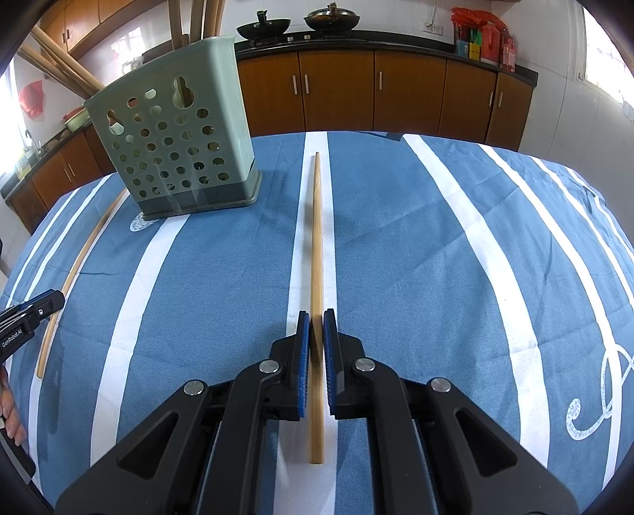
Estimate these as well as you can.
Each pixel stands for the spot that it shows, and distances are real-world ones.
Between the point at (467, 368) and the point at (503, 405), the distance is 3.4 centimetres.
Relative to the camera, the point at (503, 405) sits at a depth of 8.5 centimetres.
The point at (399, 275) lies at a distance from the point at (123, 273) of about 22.1 centimetres.
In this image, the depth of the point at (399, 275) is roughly 14.9 centimetres.
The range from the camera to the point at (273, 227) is 18.5 centimetres.
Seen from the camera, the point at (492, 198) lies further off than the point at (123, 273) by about 3.6 centimetres.
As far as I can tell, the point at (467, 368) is 10.4 centimetres from the camera.
